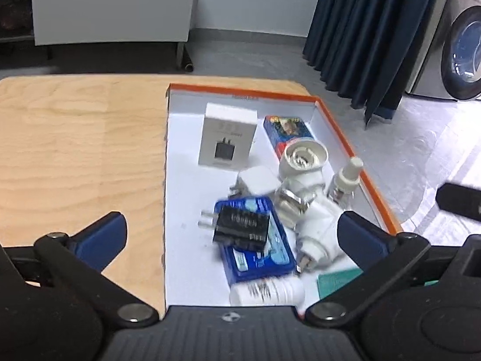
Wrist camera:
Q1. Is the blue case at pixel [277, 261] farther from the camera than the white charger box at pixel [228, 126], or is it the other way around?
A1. the white charger box

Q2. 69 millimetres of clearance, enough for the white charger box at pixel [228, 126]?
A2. yep

